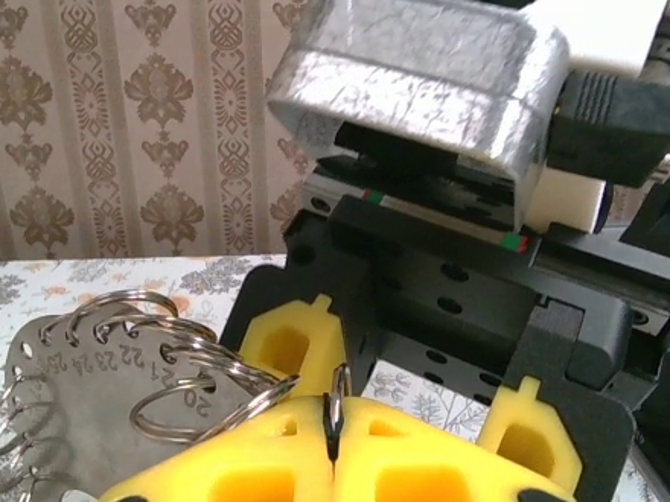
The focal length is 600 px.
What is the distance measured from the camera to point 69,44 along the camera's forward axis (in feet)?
1.823

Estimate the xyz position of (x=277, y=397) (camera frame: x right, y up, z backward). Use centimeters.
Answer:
(-1.1, -2.9, -12.0)

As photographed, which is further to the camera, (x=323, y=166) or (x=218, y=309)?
(x=218, y=309)

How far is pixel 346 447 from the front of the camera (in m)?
0.076

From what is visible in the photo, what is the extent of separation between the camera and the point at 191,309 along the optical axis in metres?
0.513

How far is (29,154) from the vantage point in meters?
0.602

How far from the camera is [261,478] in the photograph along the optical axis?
7.4 centimetres

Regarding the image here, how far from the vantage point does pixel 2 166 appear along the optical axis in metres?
0.606

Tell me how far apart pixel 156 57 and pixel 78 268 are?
0.222m

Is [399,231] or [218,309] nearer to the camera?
[399,231]

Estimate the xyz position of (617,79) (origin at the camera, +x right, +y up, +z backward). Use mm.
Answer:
(39, 24, -82)

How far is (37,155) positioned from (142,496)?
0.624 m

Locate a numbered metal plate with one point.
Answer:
[55, 423]

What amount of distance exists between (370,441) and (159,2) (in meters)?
0.561

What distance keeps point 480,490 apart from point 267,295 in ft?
0.265

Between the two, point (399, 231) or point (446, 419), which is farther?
point (446, 419)

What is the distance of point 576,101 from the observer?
0.270 ft

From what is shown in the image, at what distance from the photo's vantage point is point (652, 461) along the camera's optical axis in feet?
1.187
